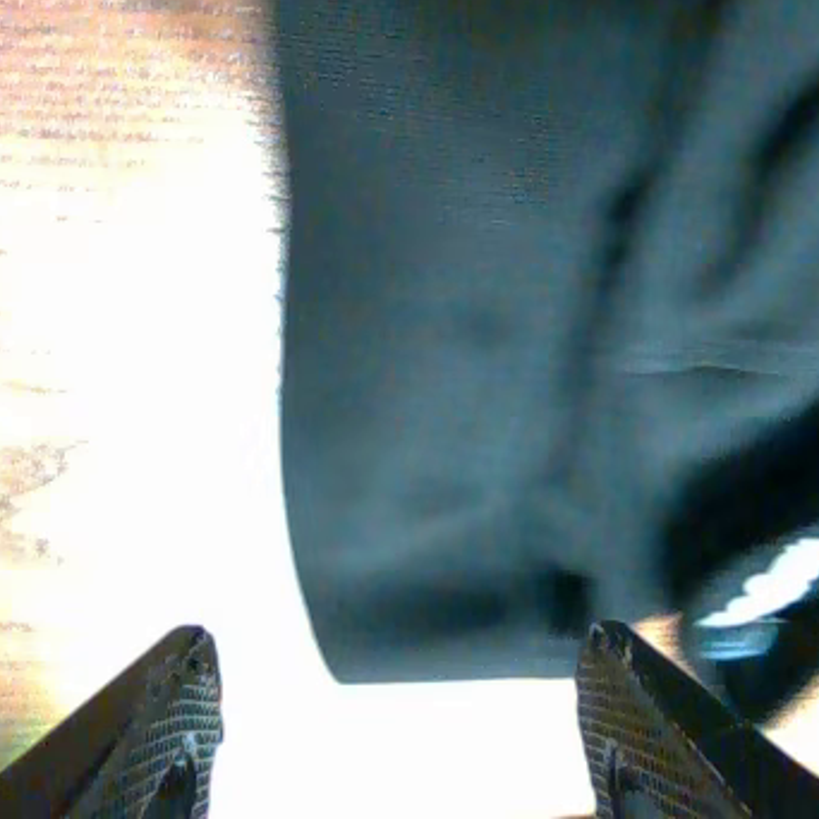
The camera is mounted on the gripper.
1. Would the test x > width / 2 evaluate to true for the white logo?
yes
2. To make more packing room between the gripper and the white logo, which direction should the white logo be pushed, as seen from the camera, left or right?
right
